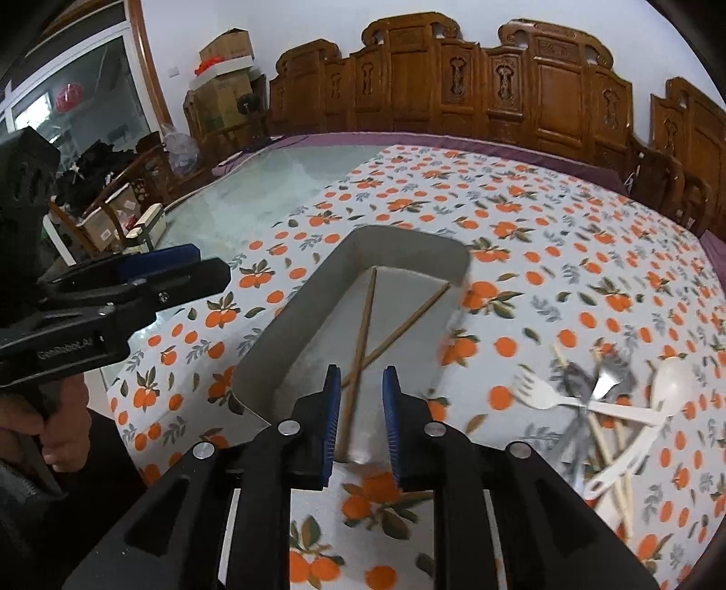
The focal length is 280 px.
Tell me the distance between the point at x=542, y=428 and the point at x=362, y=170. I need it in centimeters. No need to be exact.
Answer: The point at x=362, y=170 lies at a distance from the point at x=542, y=428 of about 54 cm.
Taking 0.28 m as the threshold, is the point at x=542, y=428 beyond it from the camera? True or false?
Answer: false
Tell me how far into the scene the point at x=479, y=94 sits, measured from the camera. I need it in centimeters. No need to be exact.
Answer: From the viewpoint of this photo, the point at x=479, y=94 is 88 cm away.
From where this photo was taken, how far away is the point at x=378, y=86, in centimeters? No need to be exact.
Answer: The camera is separated from the point at x=378, y=86 by 110 cm.
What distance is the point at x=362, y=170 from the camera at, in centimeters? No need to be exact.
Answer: The point at x=362, y=170 lies at roughly 53 cm from the camera.
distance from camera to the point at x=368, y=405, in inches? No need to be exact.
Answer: From the lens, the point at x=368, y=405 is about 8 in away.
